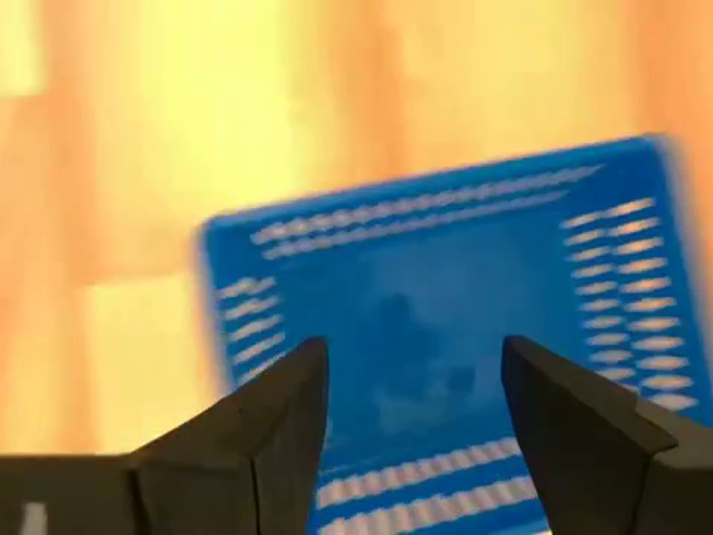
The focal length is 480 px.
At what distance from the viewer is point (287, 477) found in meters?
0.073

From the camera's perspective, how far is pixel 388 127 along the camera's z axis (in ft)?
0.664

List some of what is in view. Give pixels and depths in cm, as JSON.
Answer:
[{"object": "blue basket", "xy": [470, 283], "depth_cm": 20.0}]

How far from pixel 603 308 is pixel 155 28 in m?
0.220

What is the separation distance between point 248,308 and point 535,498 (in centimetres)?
14.2

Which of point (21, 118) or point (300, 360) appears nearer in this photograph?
point (300, 360)

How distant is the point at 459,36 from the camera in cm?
20.6

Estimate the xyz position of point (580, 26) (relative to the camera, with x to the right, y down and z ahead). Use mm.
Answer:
(99, -107, 209)

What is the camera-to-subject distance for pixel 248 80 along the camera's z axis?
7.90 inches

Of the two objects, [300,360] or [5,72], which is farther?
[5,72]

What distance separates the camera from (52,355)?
19.0 cm

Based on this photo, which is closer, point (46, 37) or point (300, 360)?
point (300, 360)

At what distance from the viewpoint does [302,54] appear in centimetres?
20.2

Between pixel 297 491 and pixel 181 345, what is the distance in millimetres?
127

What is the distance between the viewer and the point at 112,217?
7.65 inches

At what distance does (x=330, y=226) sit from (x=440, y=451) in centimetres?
10.2

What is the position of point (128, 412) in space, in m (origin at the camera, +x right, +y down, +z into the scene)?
(-0.088, 0.056, 0.190)

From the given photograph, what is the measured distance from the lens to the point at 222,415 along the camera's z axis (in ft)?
0.225
